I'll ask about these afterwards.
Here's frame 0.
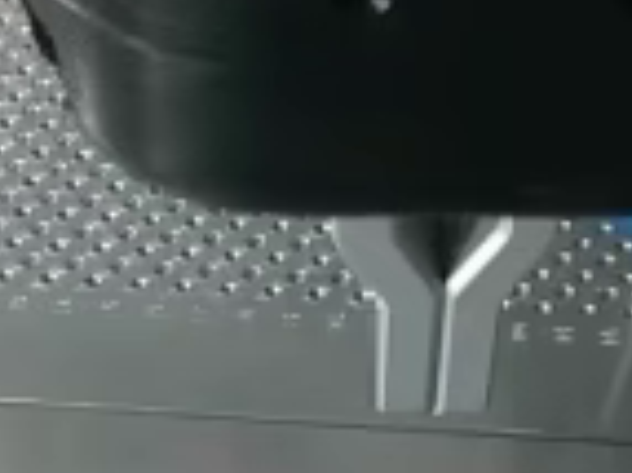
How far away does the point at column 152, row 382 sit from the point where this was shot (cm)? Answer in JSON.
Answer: {"result_cm": 56}
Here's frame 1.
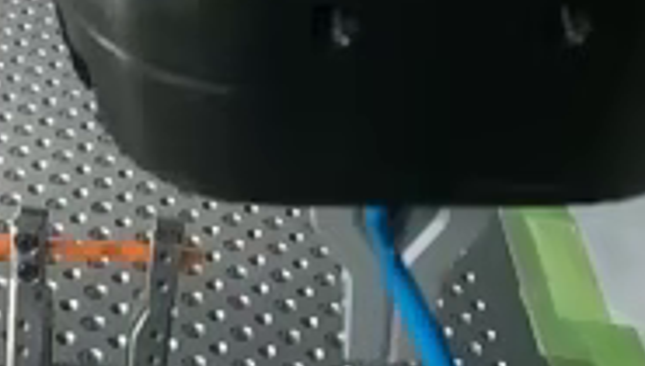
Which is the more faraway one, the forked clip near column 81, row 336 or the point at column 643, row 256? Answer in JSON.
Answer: {"result": "point at column 643, row 256"}
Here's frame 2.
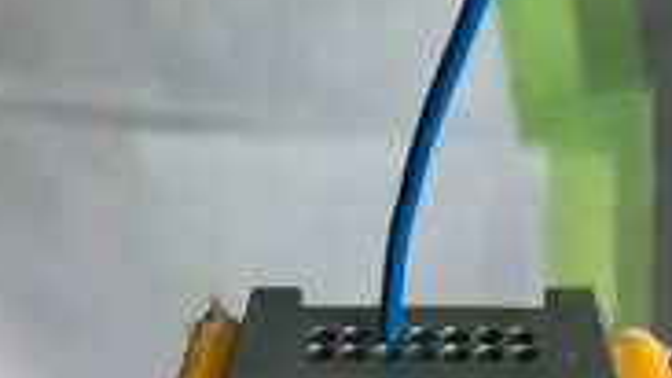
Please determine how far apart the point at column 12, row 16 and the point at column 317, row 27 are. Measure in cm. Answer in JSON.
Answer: {"result_cm": 15}
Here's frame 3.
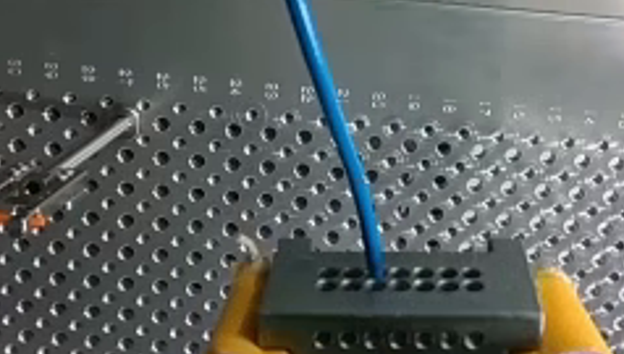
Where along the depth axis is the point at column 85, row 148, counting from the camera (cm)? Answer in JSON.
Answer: {"result_cm": 39}
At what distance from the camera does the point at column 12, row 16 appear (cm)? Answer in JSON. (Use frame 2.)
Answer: {"result_cm": 49}
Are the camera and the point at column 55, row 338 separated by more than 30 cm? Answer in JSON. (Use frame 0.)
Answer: {"result": true}
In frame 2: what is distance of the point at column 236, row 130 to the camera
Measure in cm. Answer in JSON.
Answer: {"result_cm": 48}
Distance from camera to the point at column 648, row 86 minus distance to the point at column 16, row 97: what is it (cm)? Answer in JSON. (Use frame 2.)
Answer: {"result_cm": -12}
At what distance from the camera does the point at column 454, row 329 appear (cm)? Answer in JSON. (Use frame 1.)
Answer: {"result_cm": 46}
